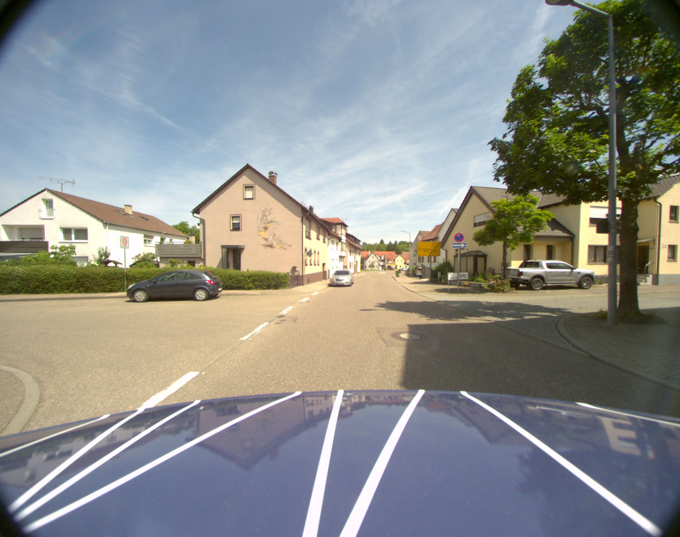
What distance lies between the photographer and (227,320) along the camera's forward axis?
7763 mm

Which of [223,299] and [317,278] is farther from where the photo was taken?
[317,278]

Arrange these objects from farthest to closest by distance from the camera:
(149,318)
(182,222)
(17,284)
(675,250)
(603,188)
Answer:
(182,222) > (675,250) > (17,284) > (149,318) > (603,188)

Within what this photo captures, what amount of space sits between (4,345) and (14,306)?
28.7ft

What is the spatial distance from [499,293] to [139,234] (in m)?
33.6

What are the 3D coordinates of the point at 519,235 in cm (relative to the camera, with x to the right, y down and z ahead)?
(1066, -214, 1432)

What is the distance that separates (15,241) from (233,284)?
2532cm

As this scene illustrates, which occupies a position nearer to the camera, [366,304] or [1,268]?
[366,304]

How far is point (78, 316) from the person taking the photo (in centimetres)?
838

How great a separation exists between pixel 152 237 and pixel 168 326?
90.1 ft

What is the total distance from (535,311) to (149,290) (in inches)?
612

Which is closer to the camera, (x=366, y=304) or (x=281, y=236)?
(x=366, y=304)

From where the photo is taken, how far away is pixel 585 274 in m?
14.9

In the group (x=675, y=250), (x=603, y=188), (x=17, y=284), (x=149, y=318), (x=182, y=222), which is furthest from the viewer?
(x=182, y=222)

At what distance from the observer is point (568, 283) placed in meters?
16.4

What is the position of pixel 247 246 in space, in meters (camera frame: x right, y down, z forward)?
(-7.54, -1.95, 19.19)

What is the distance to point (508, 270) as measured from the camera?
1412cm

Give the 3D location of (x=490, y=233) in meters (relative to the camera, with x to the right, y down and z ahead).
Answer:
(9.28, -2.35, 14.80)

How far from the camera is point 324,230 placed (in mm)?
28837

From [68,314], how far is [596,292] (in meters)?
24.4

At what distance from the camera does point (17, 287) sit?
1253 cm

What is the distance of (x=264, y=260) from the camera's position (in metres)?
19.1

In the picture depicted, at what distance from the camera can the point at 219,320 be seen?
25.4 feet
